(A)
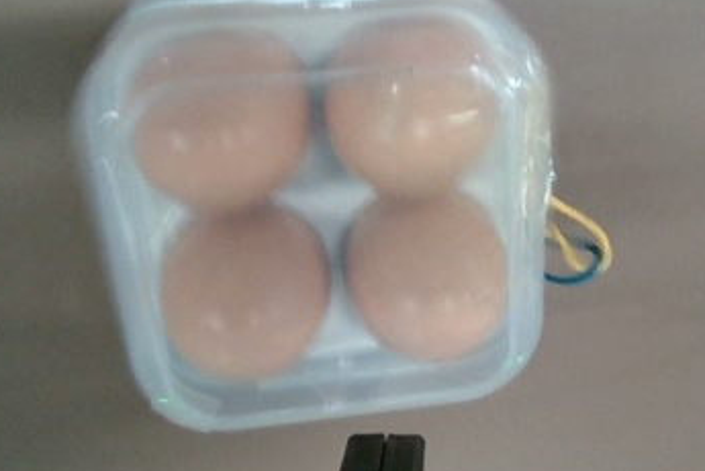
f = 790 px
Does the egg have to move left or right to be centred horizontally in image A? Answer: right
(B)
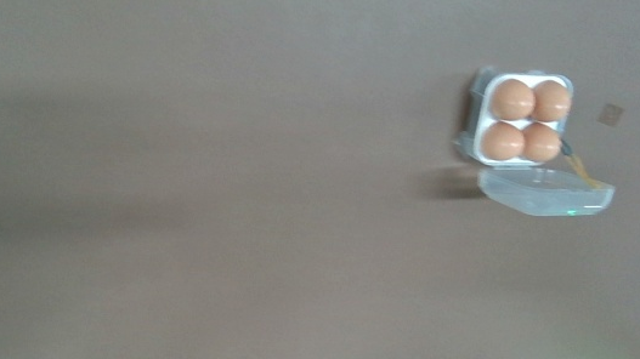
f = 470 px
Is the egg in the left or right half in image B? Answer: right
